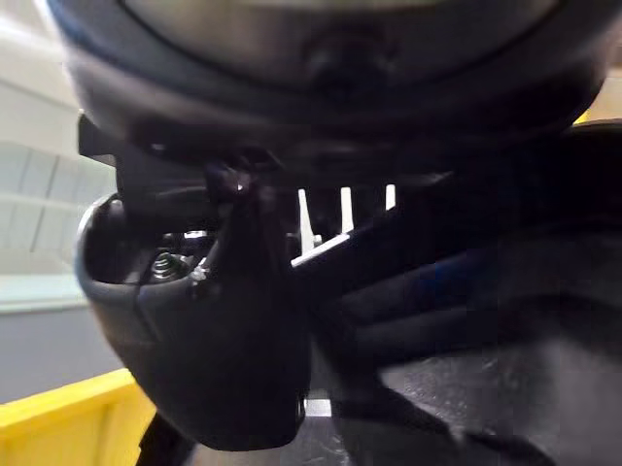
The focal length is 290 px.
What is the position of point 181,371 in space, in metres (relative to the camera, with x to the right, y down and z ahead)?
(-0.028, 0.028, 0.061)

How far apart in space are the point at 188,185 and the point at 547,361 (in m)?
0.076

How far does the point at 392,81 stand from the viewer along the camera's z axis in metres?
0.045

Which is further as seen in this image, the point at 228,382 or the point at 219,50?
the point at 228,382

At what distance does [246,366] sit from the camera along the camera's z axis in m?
0.063

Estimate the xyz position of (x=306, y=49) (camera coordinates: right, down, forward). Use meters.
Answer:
(-0.001, -0.026, 0.041)

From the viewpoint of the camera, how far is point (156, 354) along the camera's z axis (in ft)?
0.196

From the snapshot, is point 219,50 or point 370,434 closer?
point 219,50

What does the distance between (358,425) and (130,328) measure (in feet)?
0.166

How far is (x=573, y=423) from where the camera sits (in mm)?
50

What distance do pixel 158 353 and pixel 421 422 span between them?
0.055 meters

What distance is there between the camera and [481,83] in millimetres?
46

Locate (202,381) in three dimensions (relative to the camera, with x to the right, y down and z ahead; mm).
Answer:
(-24, 31, 63)

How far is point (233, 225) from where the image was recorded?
0.189ft

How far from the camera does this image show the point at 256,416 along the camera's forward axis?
6.8 centimetres

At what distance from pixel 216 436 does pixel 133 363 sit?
0.027 meters

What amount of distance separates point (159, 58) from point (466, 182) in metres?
0.060

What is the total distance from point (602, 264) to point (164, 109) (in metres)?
0.083

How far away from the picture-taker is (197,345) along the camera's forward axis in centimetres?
5.9

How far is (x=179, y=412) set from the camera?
0.066 metres
